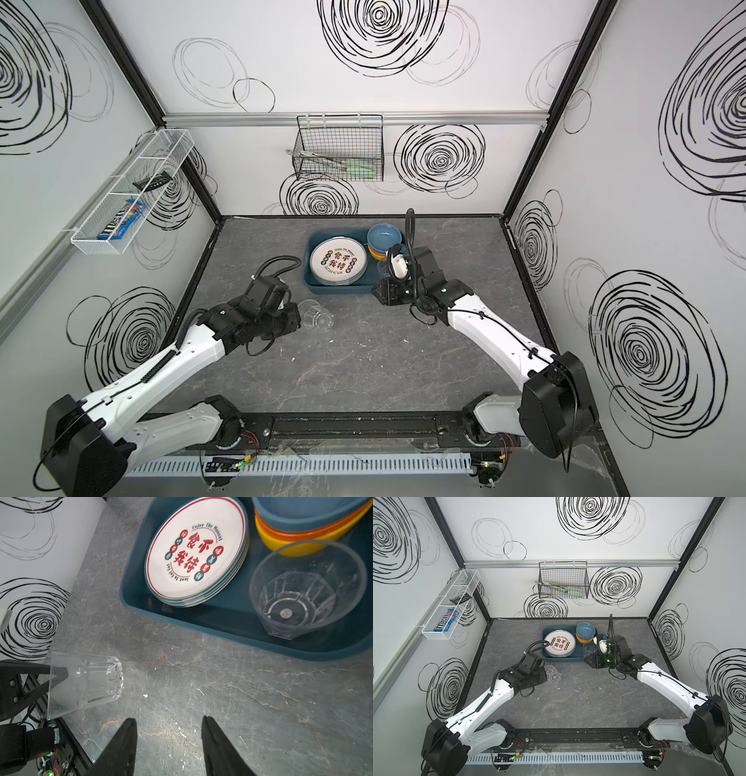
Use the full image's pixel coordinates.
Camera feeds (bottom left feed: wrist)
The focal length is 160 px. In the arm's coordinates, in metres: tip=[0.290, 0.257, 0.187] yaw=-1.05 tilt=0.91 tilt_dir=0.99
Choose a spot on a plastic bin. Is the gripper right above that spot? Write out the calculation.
Plastic bin: at (215, 632)
Where the gripper would land: (225, 703)
Offset right in the image ~ 0.013 m, ignoring height (the point only appears left of the landing spot because of the viewpoint)
Offset up in the image ~ 0.083 m
Image right, in the arm's axes = (cos(yaw), sin(yaw)) = (cos(-1.05), sin(-1.05)) = (0.498, -0.867)
Image up, in the arm's axes = (-sin(yaw), cos(yaw)) = (0.867, 0.498)
Move = offset right * image right + offset up * image up = 0.013 * (0.498, -0.867) + 0.083 * (0.867, 0.498) = (0.078, 0.030) m
Goal = tip + move = (0.290, 0.257) + (0.078, 0.030) = (0.368, 0.287) m
Distance to move = sqrt(0.078**2 + 0.030**2) = 0.084 m
Lined up (within 0.02 m)? 0.084 >= 0.02, so no
